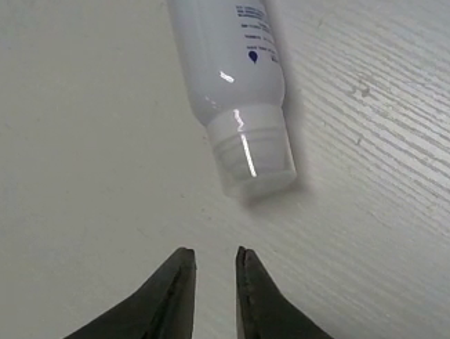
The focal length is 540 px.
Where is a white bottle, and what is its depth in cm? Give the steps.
Position in the image: (232, 72)
Opposite edges: (175, 36), (266, 13)
Size in the image = √((266 − 175)² + (36 − 13)²) = 94 px
Real size ≈ 4.2 cm
Depth = focal length × real size ÷ size in the image = 540 × 4.2 ÷ 94 = 24.1 cm
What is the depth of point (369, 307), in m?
0.233
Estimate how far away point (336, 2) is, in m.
0.253
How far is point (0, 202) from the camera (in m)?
0.320
